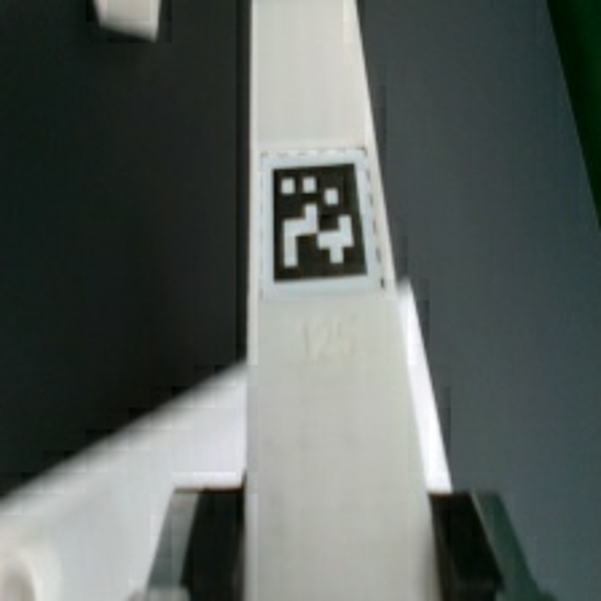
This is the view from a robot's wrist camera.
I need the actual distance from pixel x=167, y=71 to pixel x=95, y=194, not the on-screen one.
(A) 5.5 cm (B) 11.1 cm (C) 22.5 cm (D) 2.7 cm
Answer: A
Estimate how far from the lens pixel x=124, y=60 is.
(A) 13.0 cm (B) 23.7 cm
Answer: B
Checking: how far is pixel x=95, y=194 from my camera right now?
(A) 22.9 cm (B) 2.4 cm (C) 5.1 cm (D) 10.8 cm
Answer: A
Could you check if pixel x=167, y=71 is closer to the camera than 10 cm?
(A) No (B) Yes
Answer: A
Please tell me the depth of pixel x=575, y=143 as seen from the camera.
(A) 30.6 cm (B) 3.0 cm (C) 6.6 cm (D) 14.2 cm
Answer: A
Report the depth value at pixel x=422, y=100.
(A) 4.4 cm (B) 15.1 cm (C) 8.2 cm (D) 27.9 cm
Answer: D
